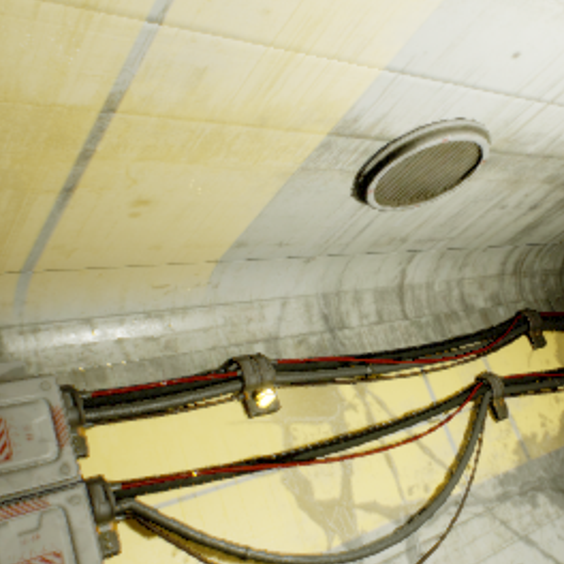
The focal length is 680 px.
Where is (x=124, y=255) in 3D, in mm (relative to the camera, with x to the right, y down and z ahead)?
(-788, -146, 3858)

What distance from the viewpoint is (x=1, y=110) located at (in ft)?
8.52

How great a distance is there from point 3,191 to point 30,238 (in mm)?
426

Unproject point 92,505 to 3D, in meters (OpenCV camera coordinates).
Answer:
(-0.86, 1.07, 3.54)

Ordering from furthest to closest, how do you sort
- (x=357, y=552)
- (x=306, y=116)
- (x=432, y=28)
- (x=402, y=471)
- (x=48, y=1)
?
1. (x=402, y=471)
2. (x=357, y=552)
3. (x=306, y=116)
4. (x=432, y=28)
5. (x=48, y=1)

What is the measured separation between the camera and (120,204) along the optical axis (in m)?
3.38

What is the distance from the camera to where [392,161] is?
3.60 metres

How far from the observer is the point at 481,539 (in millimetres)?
4715

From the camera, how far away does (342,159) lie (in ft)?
11.8

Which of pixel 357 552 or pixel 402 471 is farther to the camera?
pixel 402 471

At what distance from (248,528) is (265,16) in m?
2.79

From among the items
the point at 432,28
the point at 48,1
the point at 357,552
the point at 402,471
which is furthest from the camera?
the point at 402,471

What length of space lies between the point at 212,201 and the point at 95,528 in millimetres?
1664

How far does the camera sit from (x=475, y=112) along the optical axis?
3.55 metres

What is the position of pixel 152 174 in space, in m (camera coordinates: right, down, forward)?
(-0.54, -0.49, 3.23)

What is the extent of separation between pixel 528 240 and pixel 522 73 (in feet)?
9.54

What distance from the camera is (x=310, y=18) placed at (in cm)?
257

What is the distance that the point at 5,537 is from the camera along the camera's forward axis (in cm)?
330

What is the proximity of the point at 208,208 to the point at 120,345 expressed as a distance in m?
1.04

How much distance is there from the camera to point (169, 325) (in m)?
4.34

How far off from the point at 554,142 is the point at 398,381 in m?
2.07

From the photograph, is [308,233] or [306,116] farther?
[308,233]

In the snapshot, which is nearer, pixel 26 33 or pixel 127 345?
pixel 26 33
